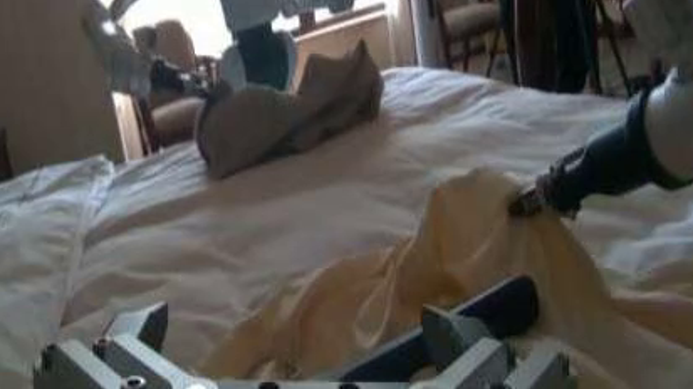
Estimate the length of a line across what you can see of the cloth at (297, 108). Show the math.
Physical span ≈ 47.2 cm
Edges: (200, 152), (377, 73)
Apparent span = √((377 - 200)² + (152 - 73)²) = 194 px
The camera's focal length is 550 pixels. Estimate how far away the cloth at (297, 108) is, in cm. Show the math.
Depth = focal length · physical span / apparent span = 550 · 47.2 / 194 = 133.8 cm
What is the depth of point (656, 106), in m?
0.432
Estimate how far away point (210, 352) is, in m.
0.636
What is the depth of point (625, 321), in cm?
48.6
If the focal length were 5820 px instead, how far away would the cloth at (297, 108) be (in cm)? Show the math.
Depth = focal length · physical span / apparent span = 5820 · 47.2 / 194 = 1416.0 cm
